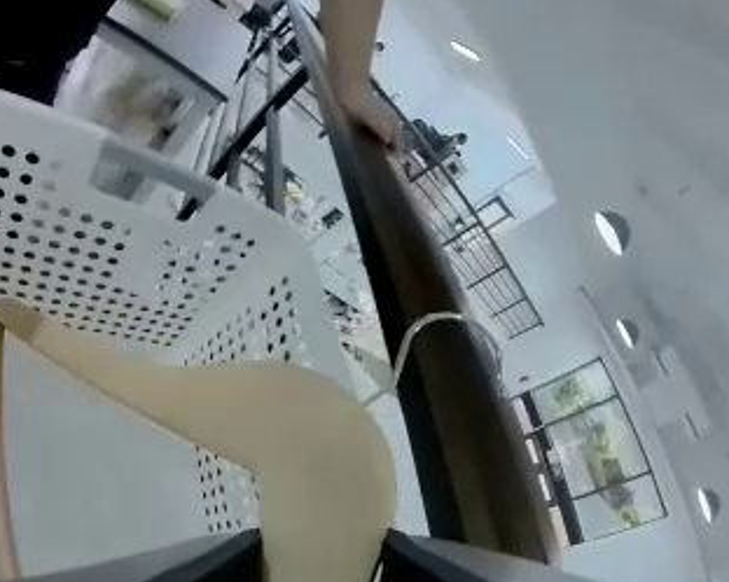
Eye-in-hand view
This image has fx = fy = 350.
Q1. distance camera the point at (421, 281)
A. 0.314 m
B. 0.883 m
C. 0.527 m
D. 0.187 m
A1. A

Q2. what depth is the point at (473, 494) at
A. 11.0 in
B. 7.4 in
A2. B

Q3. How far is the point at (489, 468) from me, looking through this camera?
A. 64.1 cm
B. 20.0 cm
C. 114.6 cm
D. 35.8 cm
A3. B

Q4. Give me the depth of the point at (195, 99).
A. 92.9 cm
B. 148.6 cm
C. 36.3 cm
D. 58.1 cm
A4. A

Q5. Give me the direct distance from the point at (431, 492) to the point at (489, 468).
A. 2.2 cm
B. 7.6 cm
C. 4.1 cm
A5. C

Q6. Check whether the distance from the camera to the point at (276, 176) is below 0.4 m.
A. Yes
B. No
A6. B

